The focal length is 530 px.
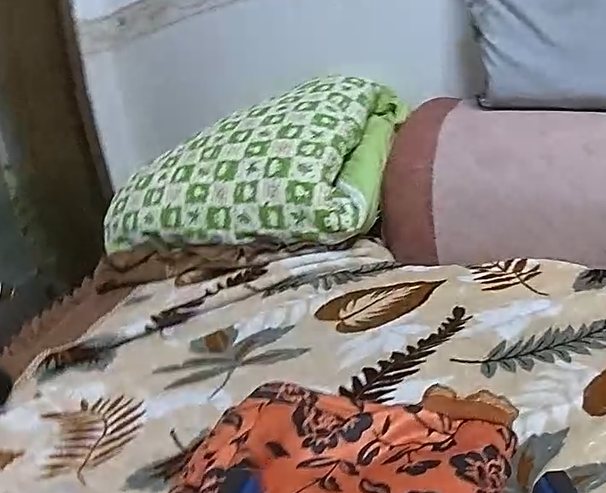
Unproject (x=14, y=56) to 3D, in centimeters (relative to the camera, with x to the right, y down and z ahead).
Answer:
(-71.4, -48.2, 108.6)

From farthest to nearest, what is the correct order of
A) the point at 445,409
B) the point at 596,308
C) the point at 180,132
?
the point at 180,132
the point at 596,308
the point at 445,409

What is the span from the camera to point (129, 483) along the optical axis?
422mm

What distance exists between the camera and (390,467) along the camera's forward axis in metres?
0.335

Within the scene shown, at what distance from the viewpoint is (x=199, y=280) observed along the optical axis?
793 millimetres

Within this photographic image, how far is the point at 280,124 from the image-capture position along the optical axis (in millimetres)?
852

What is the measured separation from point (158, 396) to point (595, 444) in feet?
1.463

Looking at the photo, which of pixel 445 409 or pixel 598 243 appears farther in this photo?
pixel 598 243

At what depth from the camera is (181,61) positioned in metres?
1.226

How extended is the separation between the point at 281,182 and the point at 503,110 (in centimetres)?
37.5

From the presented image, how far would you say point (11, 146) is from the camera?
111.5 centimetres

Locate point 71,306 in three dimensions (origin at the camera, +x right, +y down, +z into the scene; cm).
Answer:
(-39.6, 8.6, 82.8)

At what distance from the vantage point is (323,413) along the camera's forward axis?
15.86 inches

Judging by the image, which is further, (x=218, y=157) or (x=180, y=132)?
(x=180, y=132)

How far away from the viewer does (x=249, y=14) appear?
1.100 metres

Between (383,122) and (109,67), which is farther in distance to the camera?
(109,67)

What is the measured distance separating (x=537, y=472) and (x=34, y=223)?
1220 millimetres

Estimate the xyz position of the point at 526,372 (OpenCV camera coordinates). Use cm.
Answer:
(21.6, 11.9, 46.8)

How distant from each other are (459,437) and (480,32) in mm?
691

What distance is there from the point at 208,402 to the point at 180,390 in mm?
47

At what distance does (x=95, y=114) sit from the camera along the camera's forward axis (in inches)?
51.17

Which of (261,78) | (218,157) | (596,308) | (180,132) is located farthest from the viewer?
(180,132)

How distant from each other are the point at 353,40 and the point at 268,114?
0.279 metres
